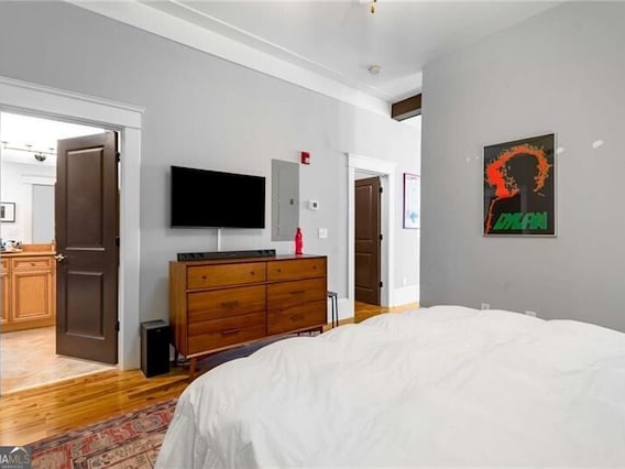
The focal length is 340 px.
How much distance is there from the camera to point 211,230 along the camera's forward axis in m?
3.20

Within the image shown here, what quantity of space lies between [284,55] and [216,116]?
1.02 m

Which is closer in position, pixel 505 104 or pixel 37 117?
pixel 37 117

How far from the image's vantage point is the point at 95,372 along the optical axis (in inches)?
106

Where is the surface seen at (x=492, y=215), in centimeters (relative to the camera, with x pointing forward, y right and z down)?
(307, 165, -18)

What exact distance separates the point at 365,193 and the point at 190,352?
3528 mm

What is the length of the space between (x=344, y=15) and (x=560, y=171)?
2.18 meters

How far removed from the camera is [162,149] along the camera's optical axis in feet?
9.49

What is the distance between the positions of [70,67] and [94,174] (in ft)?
2.70

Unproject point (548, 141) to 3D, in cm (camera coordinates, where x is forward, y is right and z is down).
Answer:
(273, 193, -76)

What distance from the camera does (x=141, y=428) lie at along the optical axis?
1.94m

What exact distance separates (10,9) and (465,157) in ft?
12.3

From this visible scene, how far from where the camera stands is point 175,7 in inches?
109

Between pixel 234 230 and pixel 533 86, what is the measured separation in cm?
296

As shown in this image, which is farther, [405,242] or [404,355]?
[405,242]

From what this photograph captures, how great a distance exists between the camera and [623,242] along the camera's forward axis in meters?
2.38

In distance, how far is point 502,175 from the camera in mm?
3002

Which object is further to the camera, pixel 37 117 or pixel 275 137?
pixel 275 137

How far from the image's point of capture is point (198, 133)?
309cm

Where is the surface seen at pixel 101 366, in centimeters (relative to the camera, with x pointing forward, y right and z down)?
(282, -176, 110)

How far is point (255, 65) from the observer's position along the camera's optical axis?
3429 mm

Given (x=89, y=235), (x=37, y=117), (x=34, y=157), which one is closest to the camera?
(x=37, y=117)

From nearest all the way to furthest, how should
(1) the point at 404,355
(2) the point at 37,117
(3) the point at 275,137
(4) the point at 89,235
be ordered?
(1) the point at 404,355 → (2) the point at 37,117 → (4) the point at 89,235 → (3) the point at 275,137
